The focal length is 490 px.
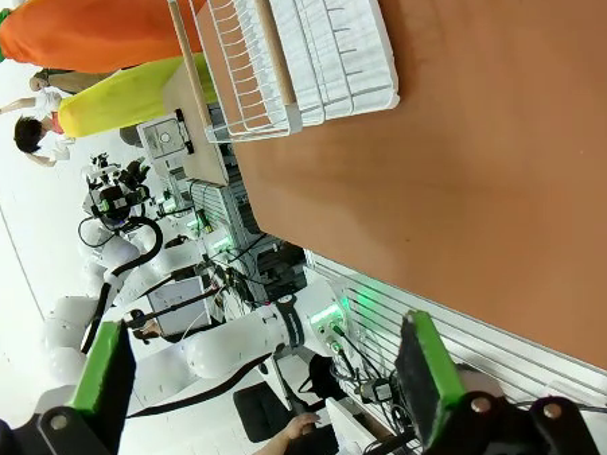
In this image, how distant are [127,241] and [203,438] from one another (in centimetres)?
360.7

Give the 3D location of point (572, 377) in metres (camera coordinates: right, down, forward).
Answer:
(0.334, 0.186, 0.527)

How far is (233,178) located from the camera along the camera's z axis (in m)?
2.258

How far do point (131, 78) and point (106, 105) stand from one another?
0.244 metres

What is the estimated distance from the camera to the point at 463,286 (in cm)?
56.0

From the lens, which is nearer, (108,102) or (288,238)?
(288,238)

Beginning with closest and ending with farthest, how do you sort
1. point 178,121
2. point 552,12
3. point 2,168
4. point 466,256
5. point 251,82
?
point 552,12 → point 466,256 → point 251,82 → point 178,121 → point 2,168

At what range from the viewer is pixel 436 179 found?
546 mm

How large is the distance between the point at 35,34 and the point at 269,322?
5.784ft

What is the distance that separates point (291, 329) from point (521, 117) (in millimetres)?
814

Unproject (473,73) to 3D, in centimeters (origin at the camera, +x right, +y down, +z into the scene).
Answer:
(16.2, -14.4, 43.2)

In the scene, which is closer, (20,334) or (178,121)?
(178,121)

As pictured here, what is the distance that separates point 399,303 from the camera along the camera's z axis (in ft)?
2.790

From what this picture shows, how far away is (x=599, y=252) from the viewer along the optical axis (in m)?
0.360

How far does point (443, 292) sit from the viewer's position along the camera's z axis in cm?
60.4

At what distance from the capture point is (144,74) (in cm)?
303.7

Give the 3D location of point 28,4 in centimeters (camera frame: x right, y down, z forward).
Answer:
(-125.3, -102.5, 185.1)

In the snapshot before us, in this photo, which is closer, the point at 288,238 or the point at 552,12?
the point at 552,12

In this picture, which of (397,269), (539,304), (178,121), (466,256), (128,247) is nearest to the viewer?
(539,304)

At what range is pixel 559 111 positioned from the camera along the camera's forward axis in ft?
1.162

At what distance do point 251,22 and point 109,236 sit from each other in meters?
0.669

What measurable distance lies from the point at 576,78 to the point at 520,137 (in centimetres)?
8.9

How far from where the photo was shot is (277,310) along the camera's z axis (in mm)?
1130
